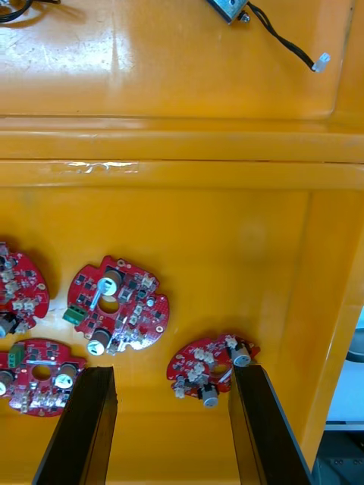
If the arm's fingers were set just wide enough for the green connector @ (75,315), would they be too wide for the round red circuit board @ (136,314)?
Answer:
no
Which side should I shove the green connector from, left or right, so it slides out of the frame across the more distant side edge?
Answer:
left
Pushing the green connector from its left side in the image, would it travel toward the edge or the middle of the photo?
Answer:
the middle
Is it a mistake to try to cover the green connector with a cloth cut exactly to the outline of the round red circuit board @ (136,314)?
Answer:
no
